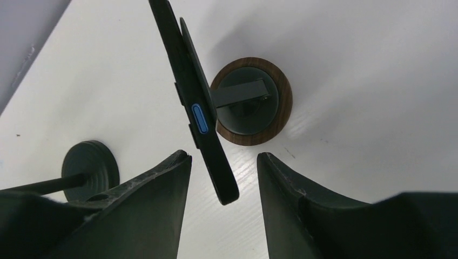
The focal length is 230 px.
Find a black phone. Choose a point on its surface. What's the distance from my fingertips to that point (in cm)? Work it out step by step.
Where the fingertips would meet: pixel (223, 157), depth: about 14.9 cm
Black phone: pixel (191, 84), depth: about 14.0 cm
Forward = object depth - fingertip depth = 14.0 - 14.9 = -0.9 cm
Right of the fingertips: about -1.9 cm
Down from the fingertips: about -4.4 cm
Straight-line distance = sqrt(forward^2 + right^2 + down^2) = sqrt((-0.9)^2 + (-1.9)^2 + (-4.4)^2) = 4.9 cm
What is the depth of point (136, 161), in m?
0.318
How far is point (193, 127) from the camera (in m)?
0.138
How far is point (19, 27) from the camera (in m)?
0.377
